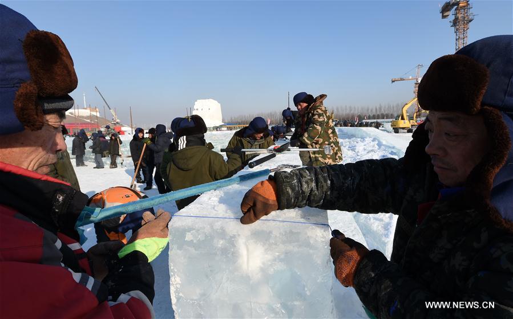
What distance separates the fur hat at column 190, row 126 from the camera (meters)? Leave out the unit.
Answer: 3.22
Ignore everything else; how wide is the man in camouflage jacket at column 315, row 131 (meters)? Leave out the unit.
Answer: 0.59
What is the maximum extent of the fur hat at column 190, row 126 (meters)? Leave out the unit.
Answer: 0.29
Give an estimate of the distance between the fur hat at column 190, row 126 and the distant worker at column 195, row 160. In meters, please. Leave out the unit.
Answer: 0.37
